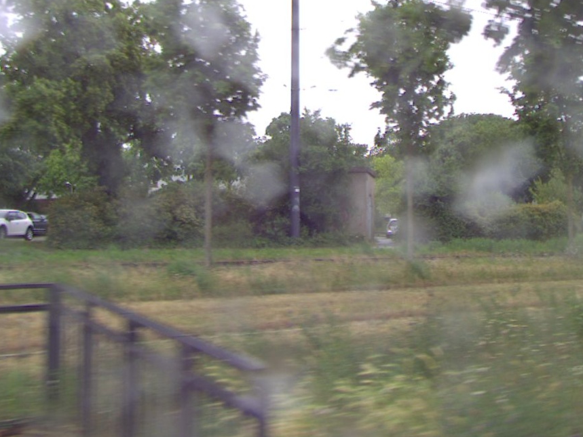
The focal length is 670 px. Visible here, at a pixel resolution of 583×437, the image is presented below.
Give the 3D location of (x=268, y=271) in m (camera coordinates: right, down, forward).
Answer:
(-0.45, 0.98, 12.94)

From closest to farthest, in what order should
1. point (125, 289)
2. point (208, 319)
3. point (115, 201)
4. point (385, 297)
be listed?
point (208, 319)
point (385, 297)
point (125, 289)
point (115, 201)

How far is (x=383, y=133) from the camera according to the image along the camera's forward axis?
17.7 meters

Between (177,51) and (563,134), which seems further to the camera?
(563,134)

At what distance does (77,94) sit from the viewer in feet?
79.5

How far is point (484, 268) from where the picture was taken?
51.7 ft

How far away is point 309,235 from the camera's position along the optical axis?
1112 inches

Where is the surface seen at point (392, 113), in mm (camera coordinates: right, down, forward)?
(2553, -2548, 16837)

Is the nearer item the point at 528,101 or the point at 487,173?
the point at 528,101

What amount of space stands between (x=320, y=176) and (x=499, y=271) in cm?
1336

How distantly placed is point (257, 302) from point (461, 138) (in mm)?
49092

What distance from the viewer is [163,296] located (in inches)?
417

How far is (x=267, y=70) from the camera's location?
47.7 feet

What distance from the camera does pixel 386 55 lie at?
19.4ft

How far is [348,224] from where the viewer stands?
98.0ft

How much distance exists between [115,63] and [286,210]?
31.7 feet

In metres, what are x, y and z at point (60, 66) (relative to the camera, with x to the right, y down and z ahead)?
(-9.09, -5.75, 26.17)

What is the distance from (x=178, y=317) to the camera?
28.4 feet

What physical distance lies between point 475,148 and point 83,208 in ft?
129

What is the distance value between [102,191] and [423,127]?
521 inches

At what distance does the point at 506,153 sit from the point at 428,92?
4062cm

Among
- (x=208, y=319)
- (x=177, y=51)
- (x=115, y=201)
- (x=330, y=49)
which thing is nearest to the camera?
(x=330, y=49)

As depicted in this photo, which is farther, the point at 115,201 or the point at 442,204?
the point at 442,204
